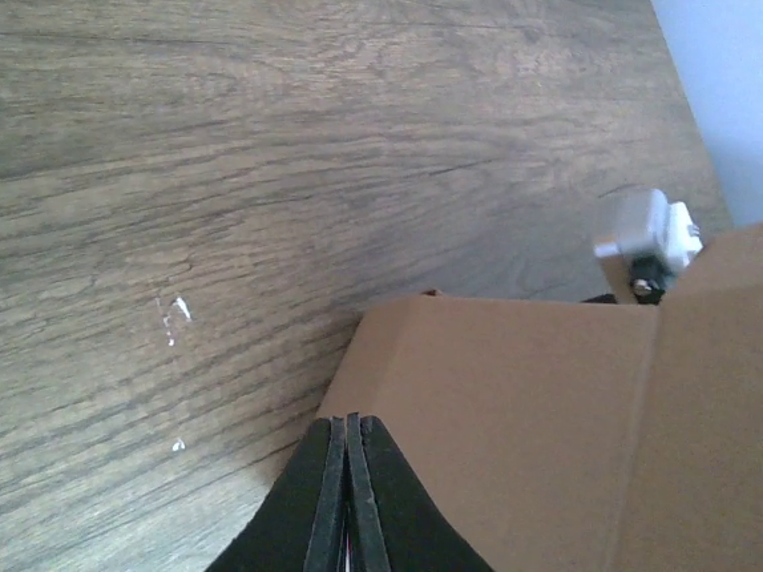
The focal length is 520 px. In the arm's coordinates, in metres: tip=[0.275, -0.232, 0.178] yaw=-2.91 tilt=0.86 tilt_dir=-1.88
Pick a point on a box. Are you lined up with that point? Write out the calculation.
Box: at (584, 438)
Where the gripper would land if lowered straight down: (155, 421)
Offset right in the image ≈ 0.093 m
Offset up in the image ≈ -0.002 m
Image right, in the arm's axes = (cos(yaw), sin(yaw)) = (cos(-2.91), sin(-2.91)) = (-0.973, -0.230)
Image up, in the arm's axes = (-sin(yaw), cos(yaw)) = (0.230, -0.973)
Move = offset right × image right + offset up × image up = 0.093 × (-0.973, -0.230) + (-0.002) × (0.230, -0.973) = (-0.091, -0.019) m
New position = tip + move = (0.275, -0.232) + (-0.091, -0.019) = (0.184, -0.251) m
Distance to move = √((-0.091)² + (-0.019)²) = 0.093 m
Lined up (within 0.02 m)? 0.093 ≥ 0.02, so no
